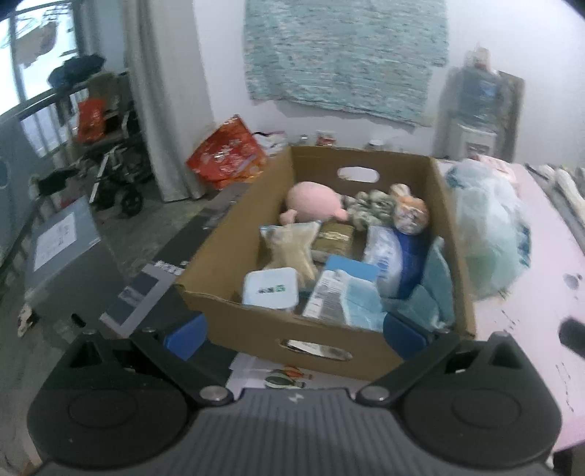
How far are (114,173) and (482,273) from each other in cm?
213.4

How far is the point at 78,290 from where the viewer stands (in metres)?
0.698

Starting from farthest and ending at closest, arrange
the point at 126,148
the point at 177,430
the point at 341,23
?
the point at 126,148 > the point at 341,23 > the point at 177,430

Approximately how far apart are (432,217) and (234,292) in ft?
1.040

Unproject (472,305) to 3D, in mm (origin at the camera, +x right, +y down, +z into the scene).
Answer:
(162, 50, 212)

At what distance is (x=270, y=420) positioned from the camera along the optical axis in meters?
0.052

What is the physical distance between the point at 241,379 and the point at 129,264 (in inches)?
47.18

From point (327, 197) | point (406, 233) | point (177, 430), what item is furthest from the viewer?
point (327, 197)

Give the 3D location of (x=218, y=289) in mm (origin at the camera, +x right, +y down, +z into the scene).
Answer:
(-98, 48, 335)

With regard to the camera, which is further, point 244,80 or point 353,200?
point 244,80

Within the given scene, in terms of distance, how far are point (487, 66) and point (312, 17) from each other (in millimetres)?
1151

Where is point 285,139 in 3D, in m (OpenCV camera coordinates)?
(-0.078, -0.781, 1.815)

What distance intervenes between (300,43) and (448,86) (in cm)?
103.4

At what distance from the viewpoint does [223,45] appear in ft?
4.558

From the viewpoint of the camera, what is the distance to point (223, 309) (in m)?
0.256

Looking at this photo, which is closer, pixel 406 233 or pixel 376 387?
pixel 376 387

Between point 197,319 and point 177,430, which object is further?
point 197,319

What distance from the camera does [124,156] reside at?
5.219 ft

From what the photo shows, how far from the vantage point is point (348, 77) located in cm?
153.2

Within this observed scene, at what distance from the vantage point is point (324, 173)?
53.7cm

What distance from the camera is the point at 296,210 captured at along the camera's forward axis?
0.463 meters

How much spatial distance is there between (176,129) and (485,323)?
1736mm

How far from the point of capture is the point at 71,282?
673mm
